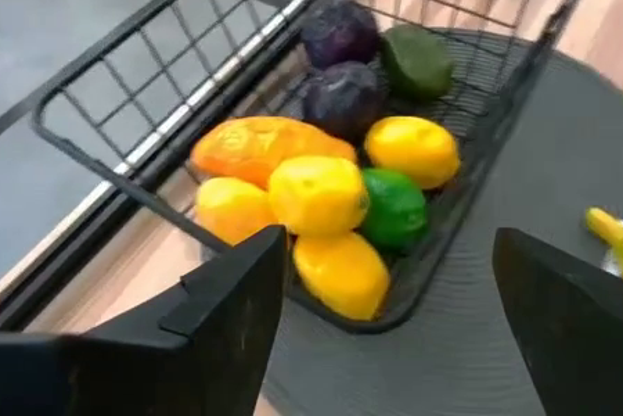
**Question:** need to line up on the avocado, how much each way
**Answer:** The horizontal and vertical correction to target the avocado is 0.039 m to the right and 0.013 m up.

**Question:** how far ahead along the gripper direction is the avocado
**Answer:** Projected onto the approach axis, the distance from the fingertips to the avocado comes to 0.285 m.

